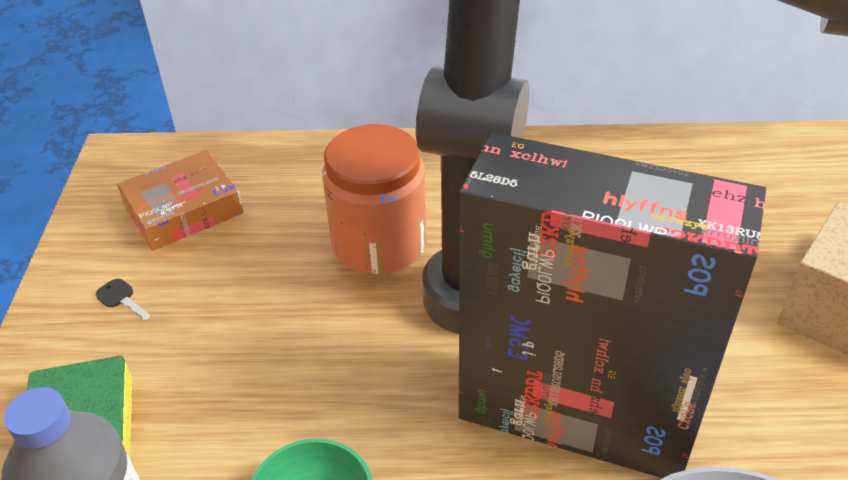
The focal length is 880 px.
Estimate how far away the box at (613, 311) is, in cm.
50.4
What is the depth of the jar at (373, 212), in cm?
72.6
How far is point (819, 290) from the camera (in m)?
0.65
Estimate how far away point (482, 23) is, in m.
0.54
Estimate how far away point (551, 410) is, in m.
0.59
